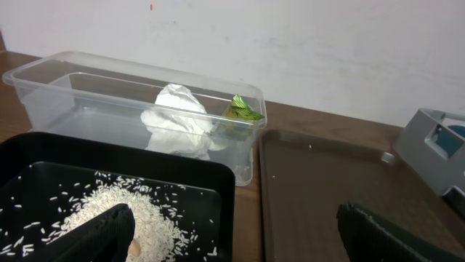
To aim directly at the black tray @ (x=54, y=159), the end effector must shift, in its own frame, down.
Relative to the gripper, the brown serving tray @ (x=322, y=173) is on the right.
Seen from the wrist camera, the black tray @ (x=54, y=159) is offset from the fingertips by 23.8 cm to the left.
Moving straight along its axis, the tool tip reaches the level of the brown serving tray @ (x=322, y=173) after 26.1 cm.
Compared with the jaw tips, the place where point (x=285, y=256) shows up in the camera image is lower.
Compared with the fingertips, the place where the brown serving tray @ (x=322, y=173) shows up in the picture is higher.
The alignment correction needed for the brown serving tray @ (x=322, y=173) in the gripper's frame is 15.1 cm to the right and 17.0 cm down.
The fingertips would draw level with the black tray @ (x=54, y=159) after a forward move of 18.9 cm.
